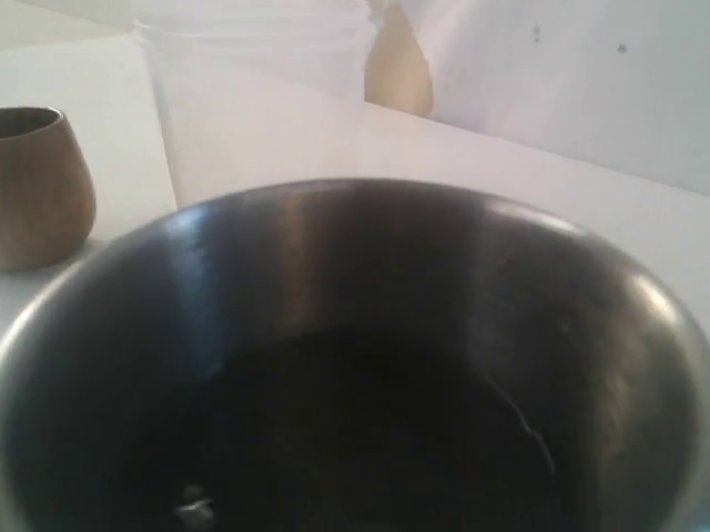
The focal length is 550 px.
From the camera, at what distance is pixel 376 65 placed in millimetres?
584

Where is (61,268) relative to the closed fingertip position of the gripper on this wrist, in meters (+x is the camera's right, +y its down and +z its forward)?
(-0.165, -0.019, 0.188)

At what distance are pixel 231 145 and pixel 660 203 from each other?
302mm

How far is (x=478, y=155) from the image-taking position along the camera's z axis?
46.5 cm

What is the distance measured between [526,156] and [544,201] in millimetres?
90

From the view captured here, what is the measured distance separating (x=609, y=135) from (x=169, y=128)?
33.8 centimetres

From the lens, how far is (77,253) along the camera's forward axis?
323mm

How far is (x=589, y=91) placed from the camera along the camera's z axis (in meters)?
0.427

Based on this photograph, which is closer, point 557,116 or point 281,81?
point 281,81

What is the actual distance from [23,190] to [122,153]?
210mm

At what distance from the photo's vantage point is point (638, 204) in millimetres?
378

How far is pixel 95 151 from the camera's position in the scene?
48.3cm

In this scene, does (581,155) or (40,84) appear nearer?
(581,155)

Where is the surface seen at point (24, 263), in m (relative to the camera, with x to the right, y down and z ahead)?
(-0.178, 0.011, 0.299)

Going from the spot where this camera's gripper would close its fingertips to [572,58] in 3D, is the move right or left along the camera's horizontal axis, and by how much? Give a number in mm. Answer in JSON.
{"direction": "right", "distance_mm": 168}

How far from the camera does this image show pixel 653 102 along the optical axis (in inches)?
15.61

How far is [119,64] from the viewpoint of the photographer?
0.821 metres

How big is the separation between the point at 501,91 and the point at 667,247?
215 millimetres

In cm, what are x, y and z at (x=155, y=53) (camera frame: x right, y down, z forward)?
(-7.9, -7.5, 21.9)

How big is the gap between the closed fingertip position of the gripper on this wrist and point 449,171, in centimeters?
33.6

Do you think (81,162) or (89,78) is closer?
(81,162)

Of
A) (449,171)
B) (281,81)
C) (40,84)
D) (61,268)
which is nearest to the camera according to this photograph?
(281,81)

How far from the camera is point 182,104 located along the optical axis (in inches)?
8.85

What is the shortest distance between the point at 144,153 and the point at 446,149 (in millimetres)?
264

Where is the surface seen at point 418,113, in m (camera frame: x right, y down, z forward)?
(0.066, -0.132, 0.560)

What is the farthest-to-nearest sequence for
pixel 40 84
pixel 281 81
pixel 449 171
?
1. pixel 40 84
2. pixel 449 171
3. pixel 281 81
